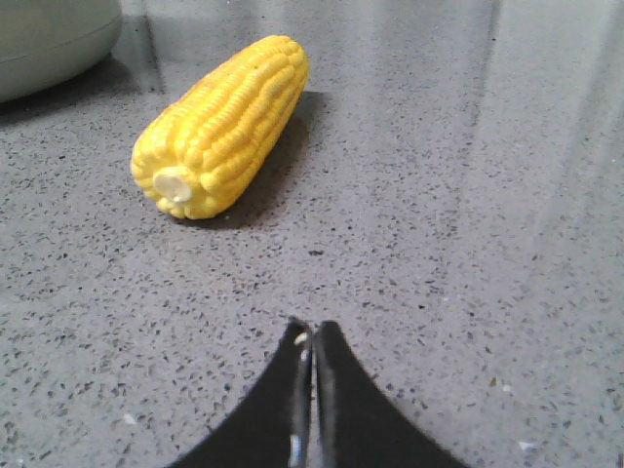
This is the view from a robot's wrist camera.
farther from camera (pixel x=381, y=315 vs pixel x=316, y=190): pixel x=316, y=190
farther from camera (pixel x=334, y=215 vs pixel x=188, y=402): pixel x=334, y=215
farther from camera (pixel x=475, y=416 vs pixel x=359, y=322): pixel x=359, y=322
